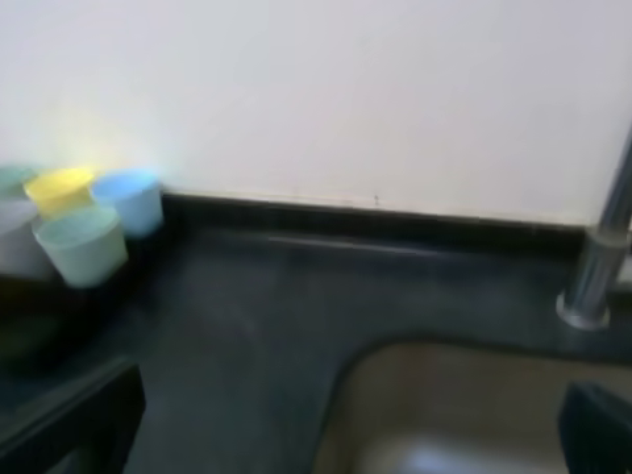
Is the surface at (623,165) at less than 0.51m from the camera? (Y/N)
Y
Is the surface at (411,48) at less than 0.19m from the camera? (Y/N)
N
Is the surface at (169,424) at less than 0.22m from the camera? (Y/N)
N
Is the surface at (418,321) at less than 1m from the camera? (Y/N)
Y
